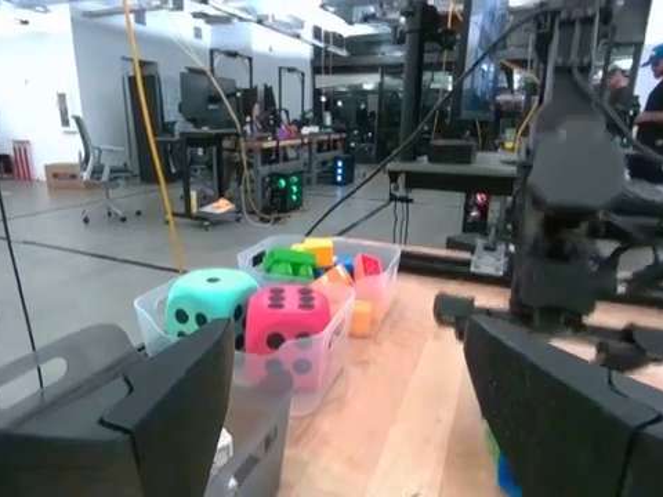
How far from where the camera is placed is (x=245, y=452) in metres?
0.26

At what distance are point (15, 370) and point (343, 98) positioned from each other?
5301mm

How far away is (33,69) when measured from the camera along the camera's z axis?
530.1 centimetres

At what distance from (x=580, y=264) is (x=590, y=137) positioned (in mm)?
100

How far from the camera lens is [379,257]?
622 mm

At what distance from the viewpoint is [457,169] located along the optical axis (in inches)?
44.71

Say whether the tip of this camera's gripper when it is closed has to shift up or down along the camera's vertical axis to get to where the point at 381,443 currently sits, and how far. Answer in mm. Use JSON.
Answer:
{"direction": "down", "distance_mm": 142}

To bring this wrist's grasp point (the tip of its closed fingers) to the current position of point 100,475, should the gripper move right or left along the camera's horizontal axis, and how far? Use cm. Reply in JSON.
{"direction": "left", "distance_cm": 3.0}

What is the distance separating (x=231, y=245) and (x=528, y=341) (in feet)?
11.58

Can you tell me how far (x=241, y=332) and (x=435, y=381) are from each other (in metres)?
0.21

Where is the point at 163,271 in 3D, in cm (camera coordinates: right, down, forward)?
(-113.6, 15.4, 295.4)

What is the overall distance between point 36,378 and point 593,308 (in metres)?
0.44

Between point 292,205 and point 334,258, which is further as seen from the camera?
point 292,205

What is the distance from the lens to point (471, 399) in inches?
16.97

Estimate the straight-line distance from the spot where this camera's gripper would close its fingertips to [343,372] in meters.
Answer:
0.38

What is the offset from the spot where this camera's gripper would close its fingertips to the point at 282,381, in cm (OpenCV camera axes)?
(-4.2, 8.3, 23.5)

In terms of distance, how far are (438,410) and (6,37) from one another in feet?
22.80

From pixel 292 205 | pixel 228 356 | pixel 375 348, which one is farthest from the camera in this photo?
pixel 292 205

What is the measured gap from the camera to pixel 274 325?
1.354ft

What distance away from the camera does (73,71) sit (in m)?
5.17

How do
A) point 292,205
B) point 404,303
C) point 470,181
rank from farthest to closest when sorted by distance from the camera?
point 292,205, point 470,181, point 404,303

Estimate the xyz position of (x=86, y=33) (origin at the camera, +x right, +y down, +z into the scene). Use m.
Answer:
(-2.964, -2.596, 5.210)

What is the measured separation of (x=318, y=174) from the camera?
5.54 meters

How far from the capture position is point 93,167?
4765 mm

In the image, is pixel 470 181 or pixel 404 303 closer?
pixel 404 303

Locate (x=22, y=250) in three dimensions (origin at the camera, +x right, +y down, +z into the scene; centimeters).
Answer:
(-240.3, 1.6, 331.4)

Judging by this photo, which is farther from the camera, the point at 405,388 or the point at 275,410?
the point at 405,388
